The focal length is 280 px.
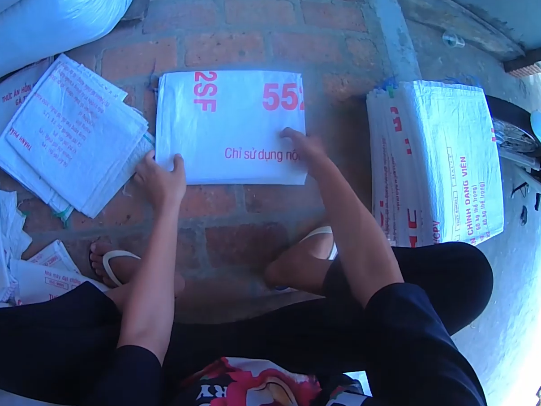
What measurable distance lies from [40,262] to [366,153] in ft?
3.04

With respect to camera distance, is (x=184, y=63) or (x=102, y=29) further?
(x=184, y=63)

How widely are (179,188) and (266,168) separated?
20.3 centimetres

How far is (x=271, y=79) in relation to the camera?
60.6 centimetres

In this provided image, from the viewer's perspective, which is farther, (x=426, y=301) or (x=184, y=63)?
(x=184, y=63)

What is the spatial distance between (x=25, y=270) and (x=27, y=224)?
13.5 cm

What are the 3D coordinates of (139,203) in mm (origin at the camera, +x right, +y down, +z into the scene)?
(-307, 0, 594)

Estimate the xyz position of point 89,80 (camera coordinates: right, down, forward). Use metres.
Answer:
(-0.422, -0.310, 0.511)

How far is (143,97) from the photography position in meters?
0.58

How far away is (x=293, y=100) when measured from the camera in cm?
61.0

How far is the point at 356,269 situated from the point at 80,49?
0.84 meters

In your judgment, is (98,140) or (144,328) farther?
(98,140)

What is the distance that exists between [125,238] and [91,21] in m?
0.52

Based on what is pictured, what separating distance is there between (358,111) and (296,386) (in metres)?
0.65

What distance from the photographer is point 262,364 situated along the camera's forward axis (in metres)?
0.37

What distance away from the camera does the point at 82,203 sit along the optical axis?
553 millimetres

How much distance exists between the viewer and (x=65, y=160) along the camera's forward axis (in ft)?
1.73

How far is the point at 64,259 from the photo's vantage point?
546 millimetres

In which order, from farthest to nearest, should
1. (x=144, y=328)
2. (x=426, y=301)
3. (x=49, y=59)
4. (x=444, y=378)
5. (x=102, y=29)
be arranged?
(x=49, y=59) → (x=102, y=29) → (x=144, y=328) → (x=426, y=301) → (x=444, y=378)

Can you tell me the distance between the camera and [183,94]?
1.868 ft

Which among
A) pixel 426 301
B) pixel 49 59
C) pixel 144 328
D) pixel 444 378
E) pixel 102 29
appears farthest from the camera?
pixel 49 59

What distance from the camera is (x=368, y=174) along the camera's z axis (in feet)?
2.32

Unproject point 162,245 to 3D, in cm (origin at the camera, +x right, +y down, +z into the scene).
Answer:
(-17.7, 7.0, 42.4)
